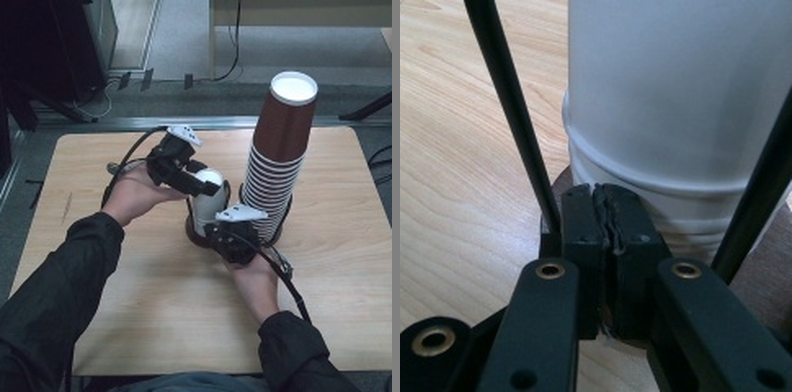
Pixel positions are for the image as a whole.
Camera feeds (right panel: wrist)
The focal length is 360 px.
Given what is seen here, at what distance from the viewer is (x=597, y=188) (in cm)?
9.6

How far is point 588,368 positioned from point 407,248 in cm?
10.3

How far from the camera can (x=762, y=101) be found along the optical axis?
67 mm

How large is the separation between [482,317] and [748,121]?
124 mm

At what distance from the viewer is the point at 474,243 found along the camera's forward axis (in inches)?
6.52

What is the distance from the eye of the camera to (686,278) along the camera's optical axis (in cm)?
7.1

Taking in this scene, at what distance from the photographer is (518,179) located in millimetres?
189

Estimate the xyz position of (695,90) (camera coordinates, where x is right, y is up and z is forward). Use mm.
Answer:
(18, 19, 67)

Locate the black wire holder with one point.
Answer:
(508, 105)

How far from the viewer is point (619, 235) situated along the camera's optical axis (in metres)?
0.08

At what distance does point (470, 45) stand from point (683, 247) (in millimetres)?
253

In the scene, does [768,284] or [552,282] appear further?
[768,284]

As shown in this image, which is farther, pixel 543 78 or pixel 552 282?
pixel 543 78

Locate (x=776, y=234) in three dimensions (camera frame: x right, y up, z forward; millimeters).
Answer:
(73, -16, 151)

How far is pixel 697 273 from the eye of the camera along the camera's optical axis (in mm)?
73

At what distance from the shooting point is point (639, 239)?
7.9cm

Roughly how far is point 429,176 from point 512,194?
0.169 feet

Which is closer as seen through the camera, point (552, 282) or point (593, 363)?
point (552, 282)
